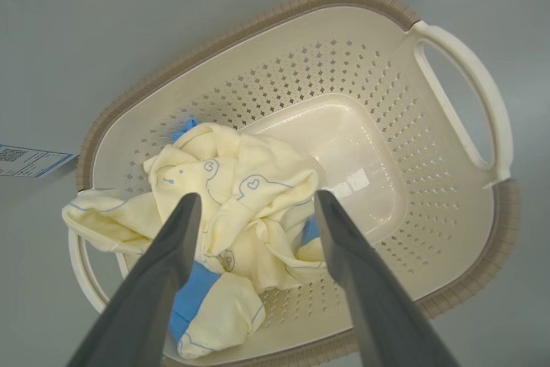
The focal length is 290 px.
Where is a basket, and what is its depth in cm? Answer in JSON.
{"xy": [315, 78], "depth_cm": 28.4}
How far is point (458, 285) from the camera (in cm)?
17.4
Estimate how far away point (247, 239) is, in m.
0.252
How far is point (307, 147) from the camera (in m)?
0.322
